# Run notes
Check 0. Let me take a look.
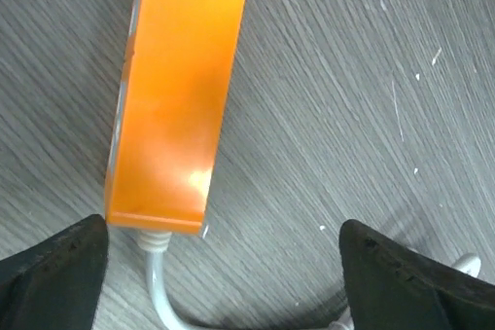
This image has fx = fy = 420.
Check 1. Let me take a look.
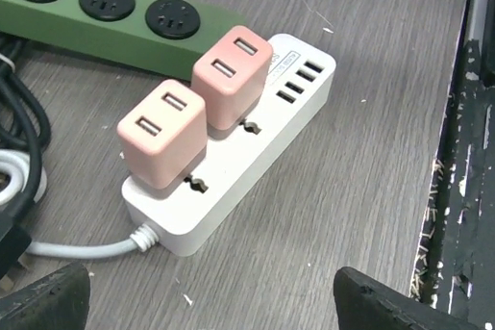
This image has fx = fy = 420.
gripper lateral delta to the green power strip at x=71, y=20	Left: 9.3 cm
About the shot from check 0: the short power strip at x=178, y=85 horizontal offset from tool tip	Left: 1.3 cm
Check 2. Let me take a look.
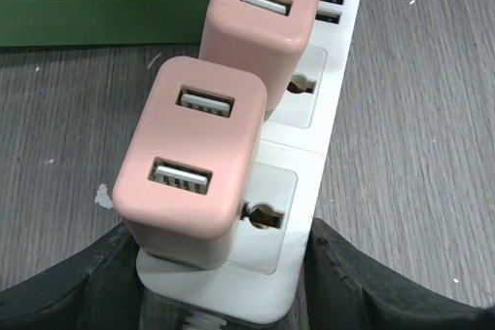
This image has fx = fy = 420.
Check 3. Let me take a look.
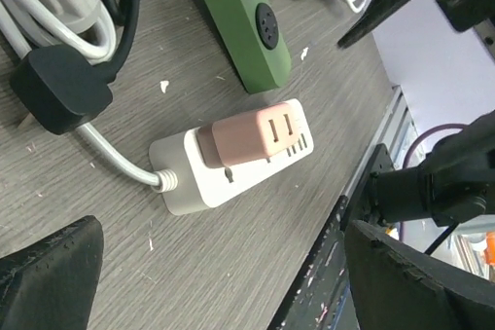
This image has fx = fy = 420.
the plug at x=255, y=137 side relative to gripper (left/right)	Right
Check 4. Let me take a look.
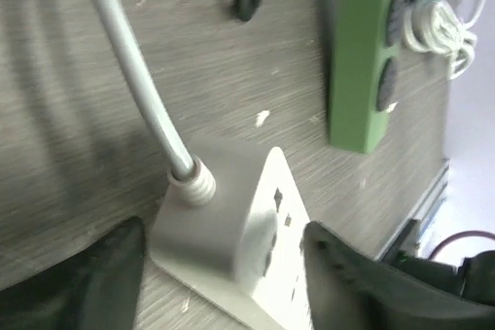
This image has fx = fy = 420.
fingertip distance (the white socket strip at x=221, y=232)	1.3 cm
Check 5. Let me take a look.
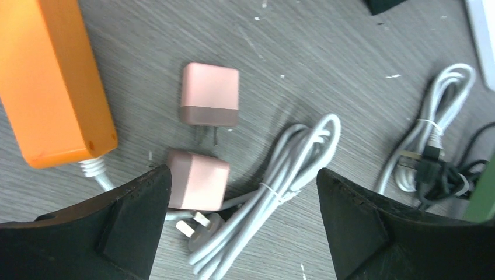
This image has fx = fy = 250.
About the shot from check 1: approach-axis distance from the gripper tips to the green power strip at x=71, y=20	19.0 cm
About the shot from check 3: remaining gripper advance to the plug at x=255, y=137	7.7 cm
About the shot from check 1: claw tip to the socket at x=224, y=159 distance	9.9 cm
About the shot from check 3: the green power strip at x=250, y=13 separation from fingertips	21.3 cm
